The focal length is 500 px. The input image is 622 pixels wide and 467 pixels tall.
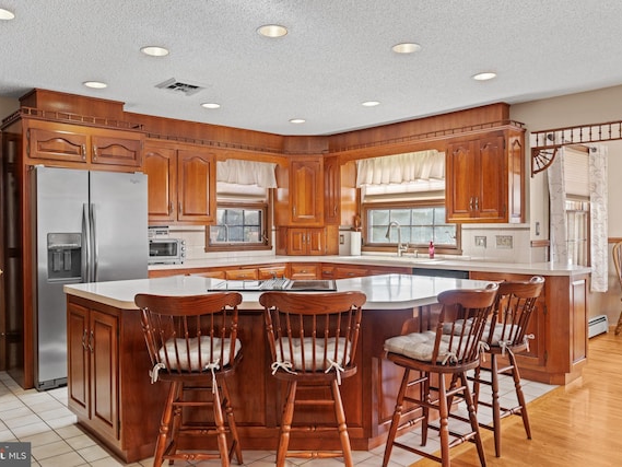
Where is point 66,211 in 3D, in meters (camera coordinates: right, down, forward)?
(-2.00, -0.18, 4.09)

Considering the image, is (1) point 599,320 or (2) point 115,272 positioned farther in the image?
(1) point 599,320

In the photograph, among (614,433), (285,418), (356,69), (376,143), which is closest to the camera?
(285,418)

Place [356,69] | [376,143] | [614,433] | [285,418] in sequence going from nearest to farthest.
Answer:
[285,418] < [614,433] < [356,69] < [376,143]

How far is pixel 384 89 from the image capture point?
4199 millimetres

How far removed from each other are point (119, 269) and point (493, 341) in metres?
3.10

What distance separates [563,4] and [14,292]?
4582 mm

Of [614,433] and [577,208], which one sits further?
[577,208]

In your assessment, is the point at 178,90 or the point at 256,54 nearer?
the point at 256,54

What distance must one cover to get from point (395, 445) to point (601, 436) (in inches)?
53.1

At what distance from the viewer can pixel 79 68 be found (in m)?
3.62

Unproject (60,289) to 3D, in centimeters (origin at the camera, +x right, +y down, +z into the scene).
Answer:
(-203, 45, 407)

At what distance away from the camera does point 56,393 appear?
389 centimetres

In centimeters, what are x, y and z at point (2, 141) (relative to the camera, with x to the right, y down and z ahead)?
(-268, -80, 434)

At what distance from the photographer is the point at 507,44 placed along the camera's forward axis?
3.19m

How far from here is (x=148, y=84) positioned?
404 cm

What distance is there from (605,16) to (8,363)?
5.20 meters

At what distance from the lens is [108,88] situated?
4129 mm

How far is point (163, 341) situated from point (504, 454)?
1960mm

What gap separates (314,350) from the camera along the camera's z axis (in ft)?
7.38

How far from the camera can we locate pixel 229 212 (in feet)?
20.4

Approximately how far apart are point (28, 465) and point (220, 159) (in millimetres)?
3766

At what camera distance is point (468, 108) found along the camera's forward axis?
4933 mm
